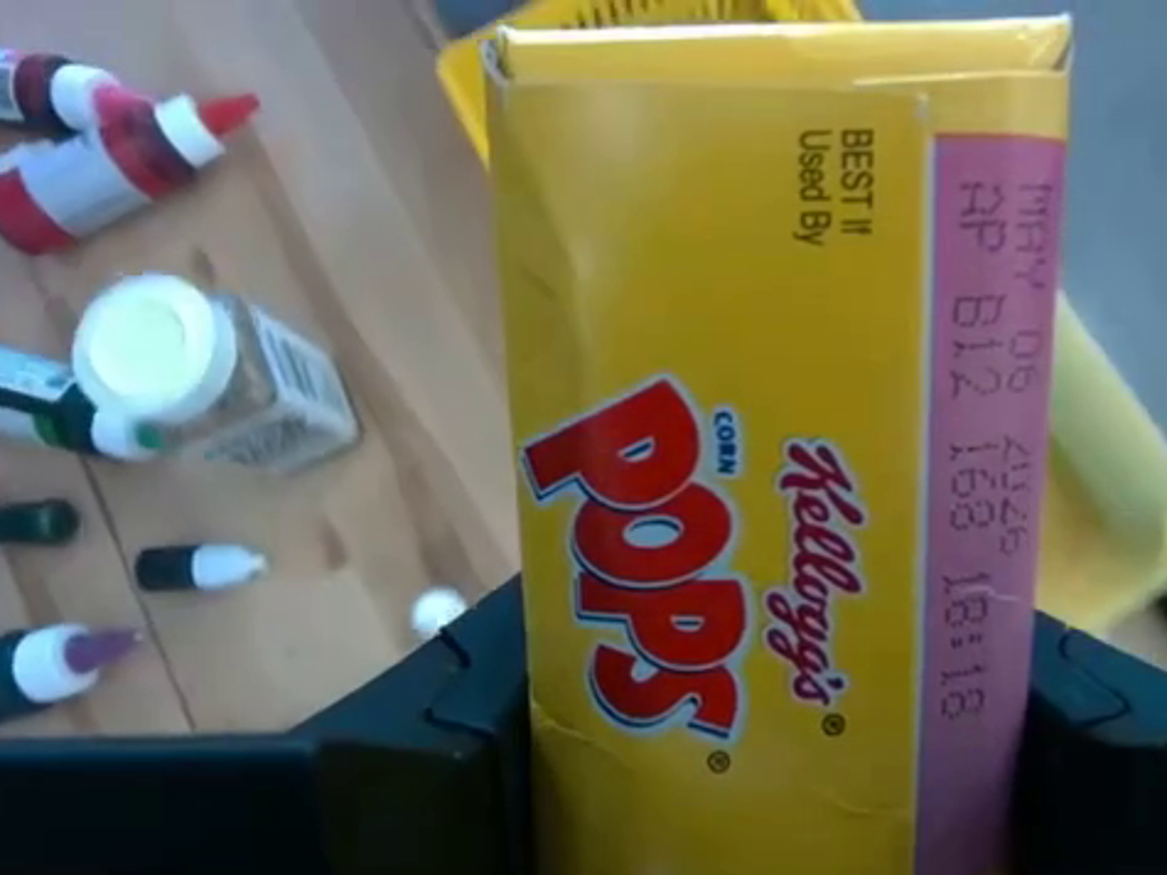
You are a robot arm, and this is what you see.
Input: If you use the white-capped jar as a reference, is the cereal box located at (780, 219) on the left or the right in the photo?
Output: right
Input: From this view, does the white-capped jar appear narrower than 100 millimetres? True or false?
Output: true
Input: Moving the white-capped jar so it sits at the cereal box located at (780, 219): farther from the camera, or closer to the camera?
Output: closer
